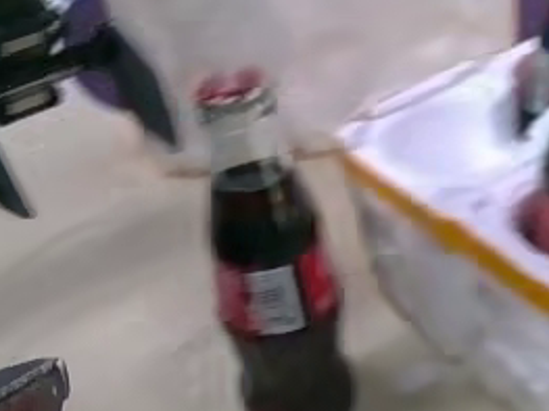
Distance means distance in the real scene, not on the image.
As the crow flies, point (539, 384) to point (495, 134) is 5.2 inches.
Depth-wise, of point (105, 305) and point (253, 218), the nearer is point (253, 218).
The real-world distance between point (370, 403) and point (522, 357) is approximately 3.6 inches.
The extra depth of point (370, 403) over point (522, 357) is 2.6 inches.
Point (539, 384) and point (495, 134) differ in depth, and the closer of them is point (539, 384).
Point (489, 211) has a depth from the camera of 13.7 inches.
distance from point (489, 211) to point (253, 218) is roughly 3.9 inches
